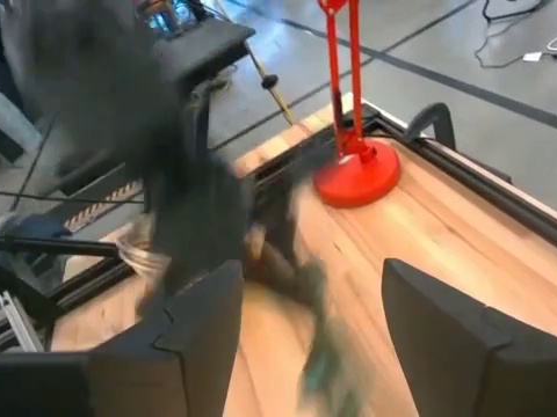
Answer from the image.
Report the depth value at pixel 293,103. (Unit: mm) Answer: Approximately 2861 millimeters.
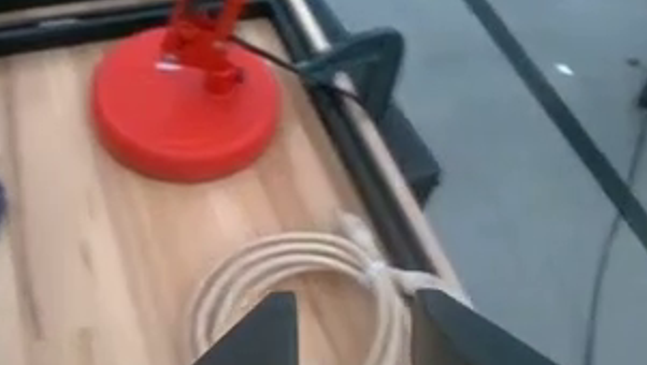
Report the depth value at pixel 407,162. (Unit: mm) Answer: Approximately 1027 millimeters.
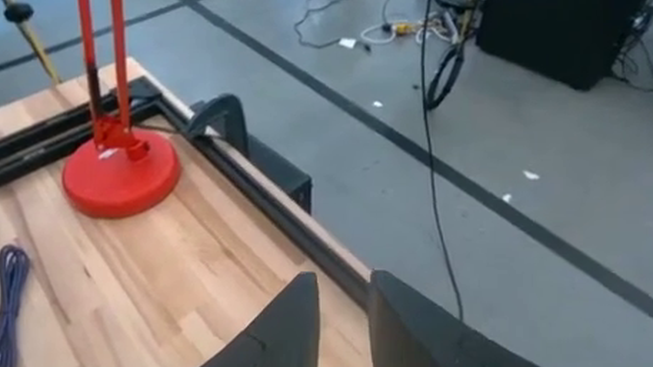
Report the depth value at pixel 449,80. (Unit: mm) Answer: Approximately 1970 millimeters.
